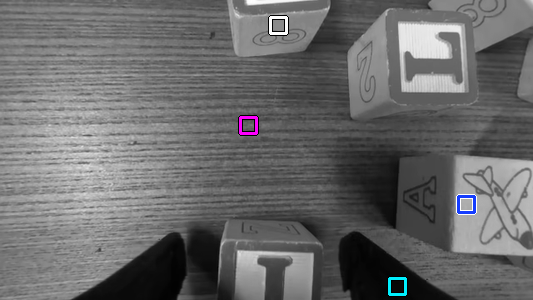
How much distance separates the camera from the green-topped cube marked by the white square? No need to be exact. 88 mm
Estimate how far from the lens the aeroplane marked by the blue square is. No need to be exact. 84 mm
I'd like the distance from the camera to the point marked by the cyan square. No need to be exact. 60 mm
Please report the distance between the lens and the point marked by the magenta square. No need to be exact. 110 mm
